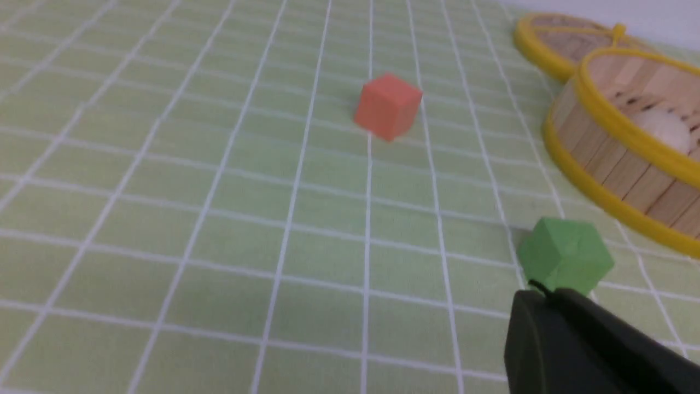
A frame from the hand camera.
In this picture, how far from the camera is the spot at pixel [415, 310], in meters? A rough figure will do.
Around 0.26 m
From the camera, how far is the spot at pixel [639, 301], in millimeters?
Around 310 mm
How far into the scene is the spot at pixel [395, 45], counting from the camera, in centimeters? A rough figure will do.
Around 51 cm
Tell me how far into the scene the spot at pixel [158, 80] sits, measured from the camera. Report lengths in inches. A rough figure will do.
Around 14 in
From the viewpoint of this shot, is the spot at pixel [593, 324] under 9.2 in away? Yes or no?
Yes
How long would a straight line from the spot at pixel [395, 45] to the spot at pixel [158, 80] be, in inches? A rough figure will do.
Around 10 in
